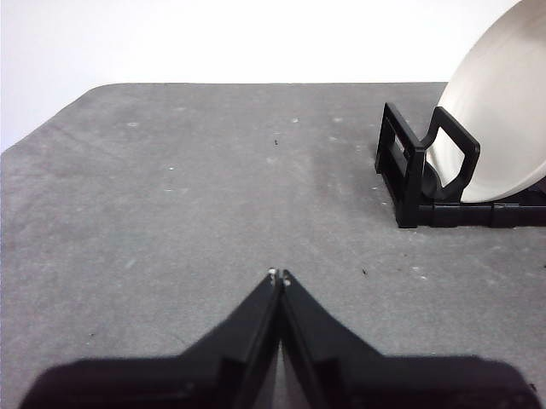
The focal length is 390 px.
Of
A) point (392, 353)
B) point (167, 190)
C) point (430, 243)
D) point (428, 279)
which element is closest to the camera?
point (392, 353)

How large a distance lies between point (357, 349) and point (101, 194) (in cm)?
37.4

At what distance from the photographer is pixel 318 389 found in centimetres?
6.9

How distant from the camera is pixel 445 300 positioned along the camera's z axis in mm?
278

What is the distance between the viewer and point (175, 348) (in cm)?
24.4

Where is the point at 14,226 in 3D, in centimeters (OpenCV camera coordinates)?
(-23.9, 1.9, 35.2)

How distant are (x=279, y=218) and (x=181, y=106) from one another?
0.34m

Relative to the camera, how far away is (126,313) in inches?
10.52

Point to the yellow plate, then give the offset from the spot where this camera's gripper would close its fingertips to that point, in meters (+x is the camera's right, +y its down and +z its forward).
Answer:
[503,119], offset (0.214, -0.108, 0.239)

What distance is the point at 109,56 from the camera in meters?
0.71

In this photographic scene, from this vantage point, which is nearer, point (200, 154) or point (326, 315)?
point (326, 315)

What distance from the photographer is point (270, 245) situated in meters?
0.33

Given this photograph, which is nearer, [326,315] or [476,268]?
[326,315]

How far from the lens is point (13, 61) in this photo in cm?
71.0

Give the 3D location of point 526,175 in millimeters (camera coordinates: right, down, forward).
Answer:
(189, -22, 298)

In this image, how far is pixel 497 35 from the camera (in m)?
0.40

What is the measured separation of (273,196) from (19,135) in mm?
642

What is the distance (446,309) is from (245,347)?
0.751ft
